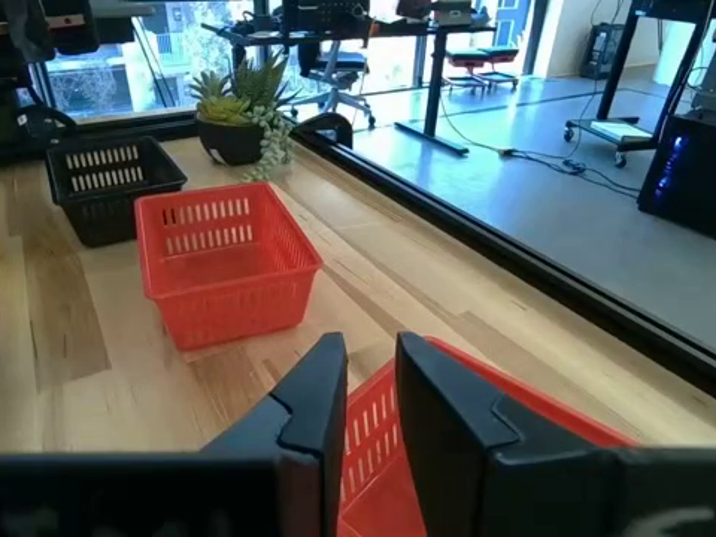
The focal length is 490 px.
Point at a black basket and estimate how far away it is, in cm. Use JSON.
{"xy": [108, 172], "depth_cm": 54.6}
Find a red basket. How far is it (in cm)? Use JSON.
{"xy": [376, 491], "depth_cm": 24.4}
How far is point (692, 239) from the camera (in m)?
2.387
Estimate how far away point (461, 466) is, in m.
0.068
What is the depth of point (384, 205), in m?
0.526
